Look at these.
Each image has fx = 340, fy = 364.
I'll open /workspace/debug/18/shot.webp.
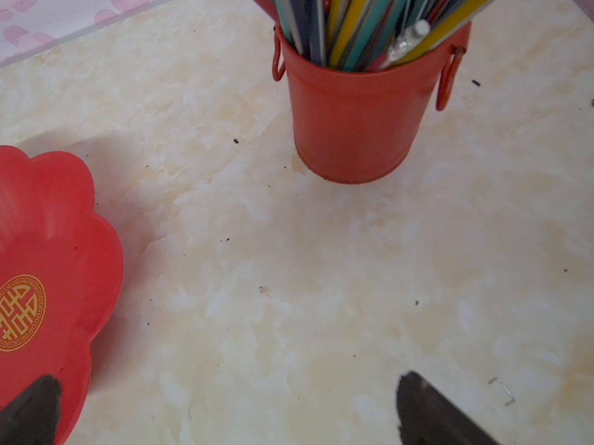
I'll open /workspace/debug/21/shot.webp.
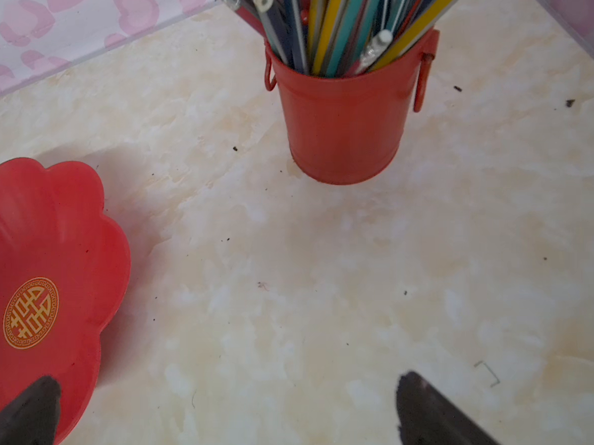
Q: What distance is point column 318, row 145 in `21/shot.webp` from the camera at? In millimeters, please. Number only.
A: 248
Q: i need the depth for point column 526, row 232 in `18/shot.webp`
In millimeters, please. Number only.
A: 257
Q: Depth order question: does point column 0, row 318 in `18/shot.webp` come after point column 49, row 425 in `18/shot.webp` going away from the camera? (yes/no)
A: yes
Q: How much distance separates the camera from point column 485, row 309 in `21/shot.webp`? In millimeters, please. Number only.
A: 252
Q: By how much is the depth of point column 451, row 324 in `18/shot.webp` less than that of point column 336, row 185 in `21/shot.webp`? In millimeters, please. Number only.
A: 51
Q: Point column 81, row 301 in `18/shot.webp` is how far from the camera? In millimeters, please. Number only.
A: 250
